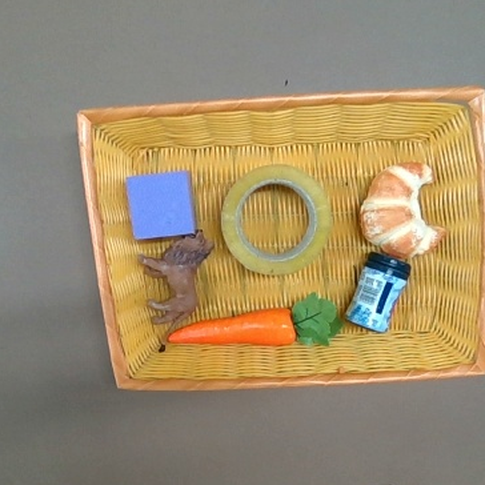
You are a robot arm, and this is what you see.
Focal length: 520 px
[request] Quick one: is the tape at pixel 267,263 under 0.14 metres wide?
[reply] Yes
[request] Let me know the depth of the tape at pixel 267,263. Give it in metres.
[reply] 0.531 metres
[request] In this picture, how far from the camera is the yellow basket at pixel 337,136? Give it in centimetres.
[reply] 54.1 centimetres
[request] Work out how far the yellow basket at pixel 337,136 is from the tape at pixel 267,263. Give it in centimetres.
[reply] 15.4 centimetres
